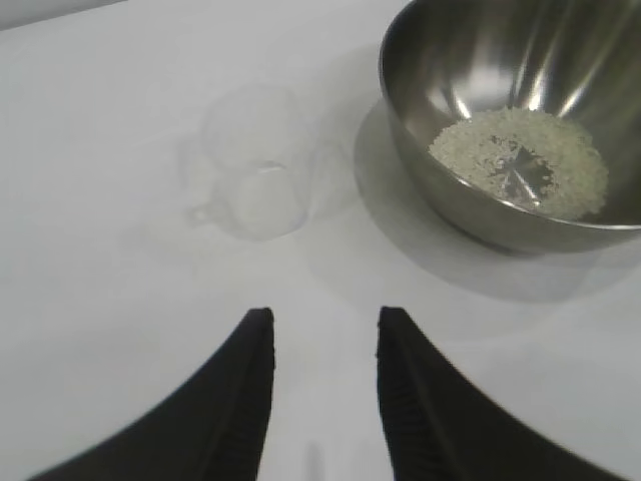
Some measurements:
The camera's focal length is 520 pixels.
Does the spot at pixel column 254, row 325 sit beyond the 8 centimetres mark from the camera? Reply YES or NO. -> YES.
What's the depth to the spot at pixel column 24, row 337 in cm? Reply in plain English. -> Somewhere near 30.2 centimetres.
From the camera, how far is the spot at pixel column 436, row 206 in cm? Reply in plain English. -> Looks like 32.0 centimetres.
